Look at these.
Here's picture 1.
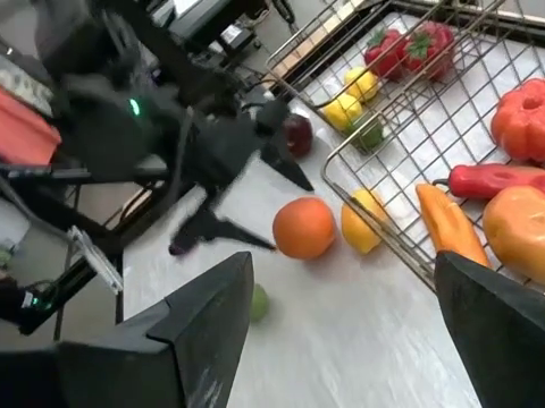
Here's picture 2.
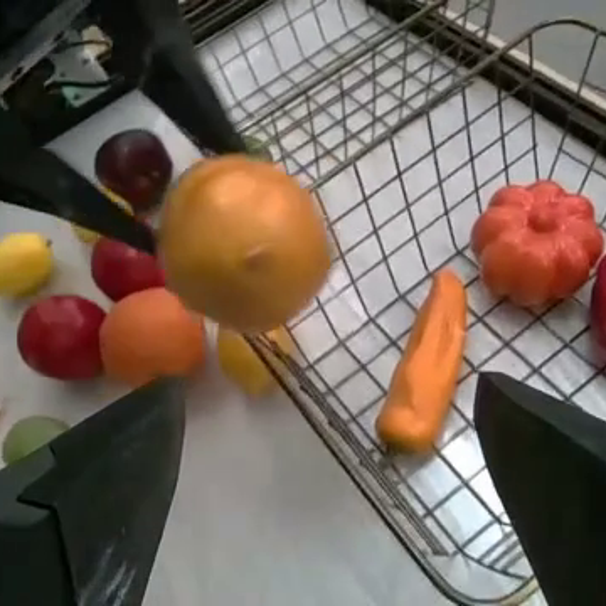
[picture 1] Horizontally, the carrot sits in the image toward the right.
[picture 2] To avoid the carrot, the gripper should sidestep left.
